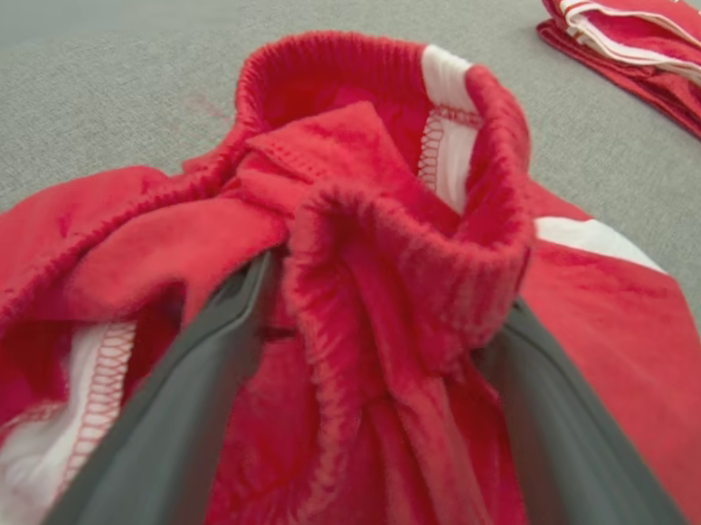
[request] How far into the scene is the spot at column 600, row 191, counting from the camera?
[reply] 0.237 m
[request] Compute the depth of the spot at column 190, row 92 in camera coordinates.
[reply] 0.233 m
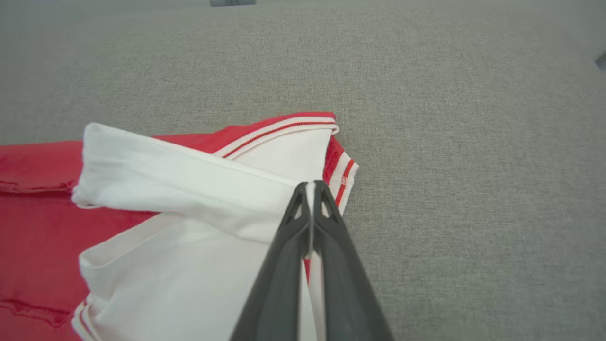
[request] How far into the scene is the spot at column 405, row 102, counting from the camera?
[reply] 0.199 m
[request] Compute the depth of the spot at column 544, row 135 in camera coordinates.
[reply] 0.184 m
